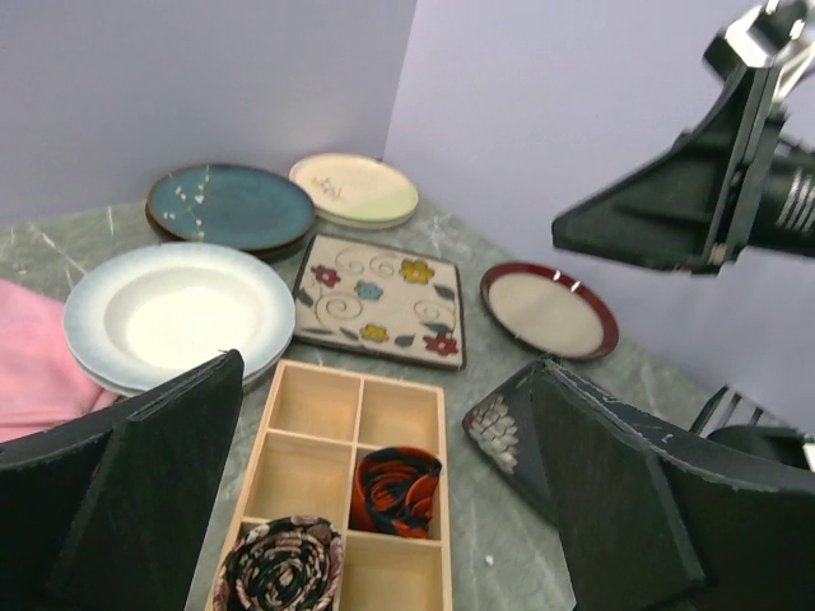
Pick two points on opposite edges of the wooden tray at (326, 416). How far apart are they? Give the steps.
Real size ≈ 15.9 cm
Edges: (246, 473), (448, 509)
Size in the image = √((448 − 246)² + (509 − 473)²) = 205 px
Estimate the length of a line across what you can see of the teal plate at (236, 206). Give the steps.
Real size ≈ 21.5 cm
Edges: (151, 191), (314, 221)
Size in the image = √((314 − 151)² + (221 − 191)²) = 166 px
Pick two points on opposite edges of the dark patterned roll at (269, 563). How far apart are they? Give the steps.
Real size ≈ 7.5 cm
Edges: (224, 563), (341, 563)
Size in the image = 341 − 224 = 117 px
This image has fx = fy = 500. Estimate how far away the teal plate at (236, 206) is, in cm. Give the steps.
Depth = focal length × real size ÷ size in the image = 500 × 21.5 ÷ 166 = 64.8 cm
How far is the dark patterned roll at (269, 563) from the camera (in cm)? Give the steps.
Depth = focal length × real size ÷ size in the image = 500 × 7.5 ÷ 117 = 32.1 cm
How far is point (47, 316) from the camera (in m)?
0.478
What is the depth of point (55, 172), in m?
0.597
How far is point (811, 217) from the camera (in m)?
0.265
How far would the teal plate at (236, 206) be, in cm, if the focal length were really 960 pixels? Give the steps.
Depth = focal length × real size ÷ size in the image = 960 × 21.5 ÷ 166 = 124.3 cm
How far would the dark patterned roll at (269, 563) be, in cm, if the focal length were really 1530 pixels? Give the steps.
Depth = focal length × real size ÷ size in the image = 1530 × 7.5 ÷ 117 = 98.1 cm
